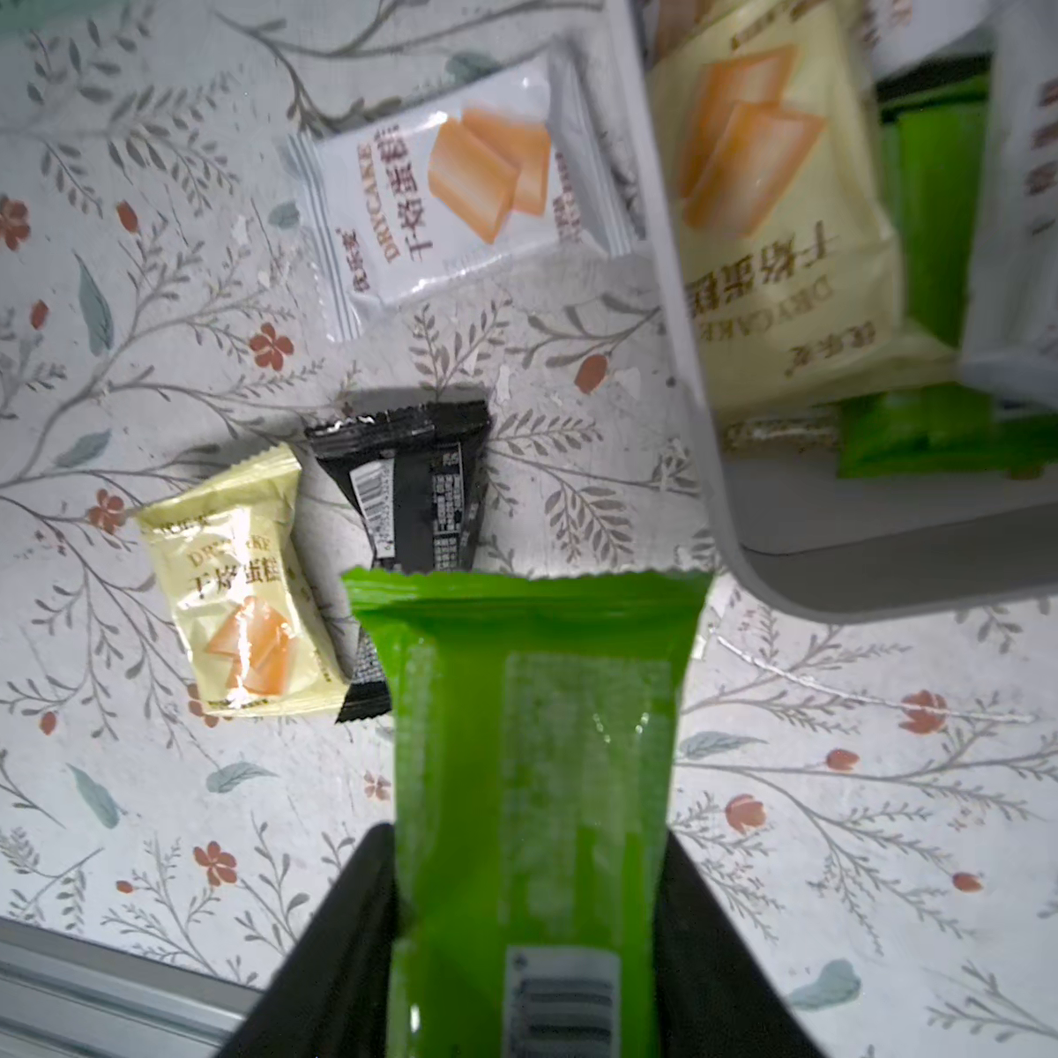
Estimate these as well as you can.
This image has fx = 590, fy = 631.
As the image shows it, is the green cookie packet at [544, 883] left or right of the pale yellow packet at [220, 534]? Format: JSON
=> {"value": "right"}
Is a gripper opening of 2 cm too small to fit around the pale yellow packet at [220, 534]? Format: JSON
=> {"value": true}
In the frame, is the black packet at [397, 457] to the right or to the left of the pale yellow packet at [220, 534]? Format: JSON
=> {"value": "right"}
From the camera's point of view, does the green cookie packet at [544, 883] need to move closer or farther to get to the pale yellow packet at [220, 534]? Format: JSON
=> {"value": "farther"}
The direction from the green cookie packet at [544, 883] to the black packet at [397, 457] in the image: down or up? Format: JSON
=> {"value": "up"}
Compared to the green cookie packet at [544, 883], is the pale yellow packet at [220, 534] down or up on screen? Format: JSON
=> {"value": "up"}
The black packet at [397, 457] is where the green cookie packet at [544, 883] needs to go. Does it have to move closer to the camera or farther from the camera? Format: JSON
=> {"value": "farther"}
